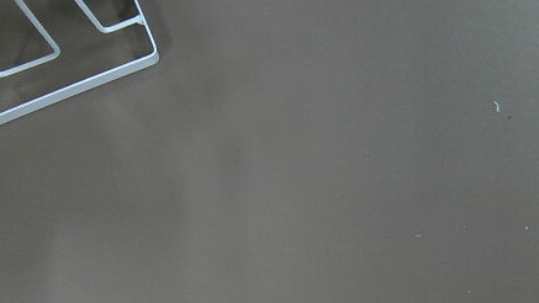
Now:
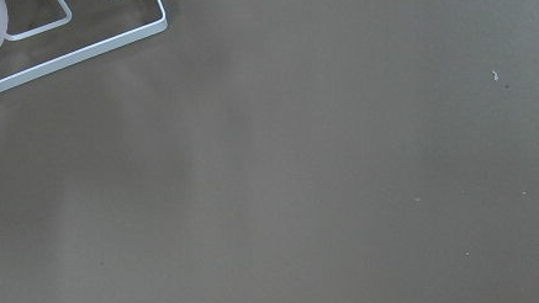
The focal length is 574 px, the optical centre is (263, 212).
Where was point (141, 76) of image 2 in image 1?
[132, 112]
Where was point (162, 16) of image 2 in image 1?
[153, 50]
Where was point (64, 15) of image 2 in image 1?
[52, 51]
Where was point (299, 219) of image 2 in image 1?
[295, 258]
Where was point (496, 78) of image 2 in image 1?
[498, 109]
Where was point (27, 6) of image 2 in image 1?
[14, 41]
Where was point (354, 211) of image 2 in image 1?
[352, 248]
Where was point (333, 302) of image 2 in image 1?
out of view
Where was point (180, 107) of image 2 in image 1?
[173, 143]
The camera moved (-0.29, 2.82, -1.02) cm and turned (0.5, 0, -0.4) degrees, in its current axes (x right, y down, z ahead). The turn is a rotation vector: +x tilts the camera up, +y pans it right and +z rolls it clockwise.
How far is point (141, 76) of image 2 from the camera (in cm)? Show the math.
Same point in image 1: (132, 112)
Lens distortion: small
Without the rotation = (132, 112) rotated by (-0.5, 0, 0.4) degrees = (133, 116)
Parallax in y = 116 - 76 = 40 px
Pixels from centre = 116 - 212 = -96 px
Depth = (focal length * move down - pixels from centre * move ahead) / parallax = (574 * 2.82 - (-96) * (-1.02)) / 40 = (1618.68 - 97.92) / 40 = 1520.76 / 40 = 38.0 cm
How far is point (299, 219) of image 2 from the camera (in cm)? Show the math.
Same point in image 1: (295, 258)
Lens distortion: small
Without the rotation = (295, 258) rotated by (-0.5, 0, 0.4) degrees = (295, 263)
Parallax in y = 263 - 219 = 44 px
Pixels from centre = 263 - 212 = 51 px
Depth = (focal length * move down - pixels from centre * move ahead) / parallax = (574 * 2.82 - 51 * (-1.02)) / 44 = (1618.68 - (-52.02)) / 44 = 1670.7 / 44 = 38.0 cm
